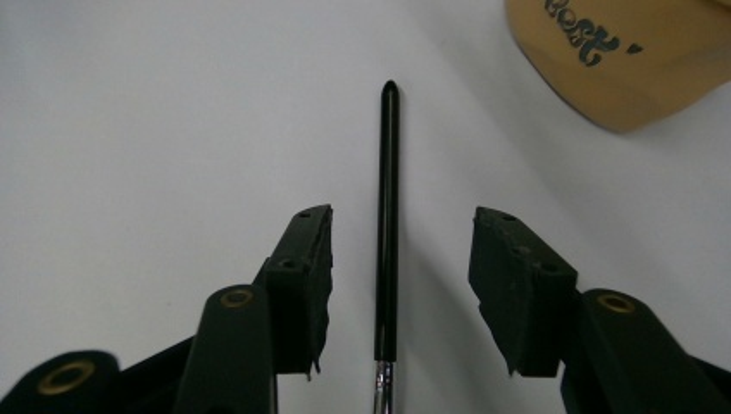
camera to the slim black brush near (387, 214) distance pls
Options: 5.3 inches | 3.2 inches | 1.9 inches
5.3 inches
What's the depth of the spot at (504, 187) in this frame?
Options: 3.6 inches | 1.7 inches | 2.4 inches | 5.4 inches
5.4 inches
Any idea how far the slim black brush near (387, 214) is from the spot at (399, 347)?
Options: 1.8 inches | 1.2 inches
1.8 inches
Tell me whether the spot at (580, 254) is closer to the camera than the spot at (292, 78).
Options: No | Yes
Yes
